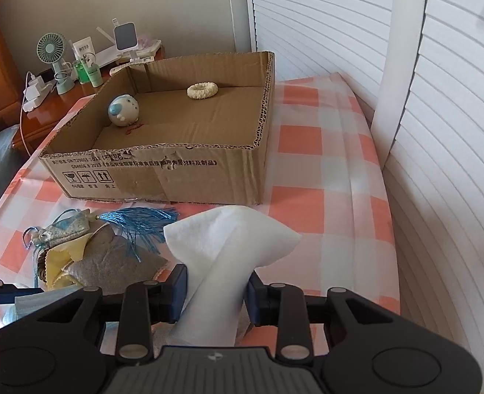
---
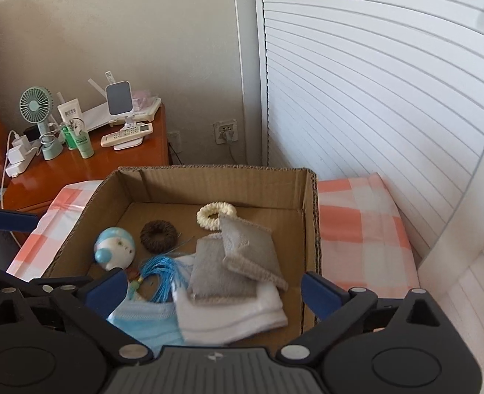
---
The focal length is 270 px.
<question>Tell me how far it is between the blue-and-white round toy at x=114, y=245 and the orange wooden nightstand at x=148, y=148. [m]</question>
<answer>0.410 metres.</answer>
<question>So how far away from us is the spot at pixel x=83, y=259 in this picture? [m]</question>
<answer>0.272 metres.</answer>
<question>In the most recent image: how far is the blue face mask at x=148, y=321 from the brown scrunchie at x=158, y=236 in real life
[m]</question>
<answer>0.136 metres.</answer>
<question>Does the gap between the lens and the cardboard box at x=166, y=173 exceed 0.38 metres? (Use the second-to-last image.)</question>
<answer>No.</answer>
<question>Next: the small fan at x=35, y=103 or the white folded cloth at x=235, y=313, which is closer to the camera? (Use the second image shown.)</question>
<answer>The white folded cloth.</answer>
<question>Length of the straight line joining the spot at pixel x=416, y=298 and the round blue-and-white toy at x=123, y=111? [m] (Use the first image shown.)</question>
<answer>0.505 metres.</answer>
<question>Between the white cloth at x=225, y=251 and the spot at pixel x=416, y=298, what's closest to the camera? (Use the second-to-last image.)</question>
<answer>The white cloth at x=225, y=251.</answer>
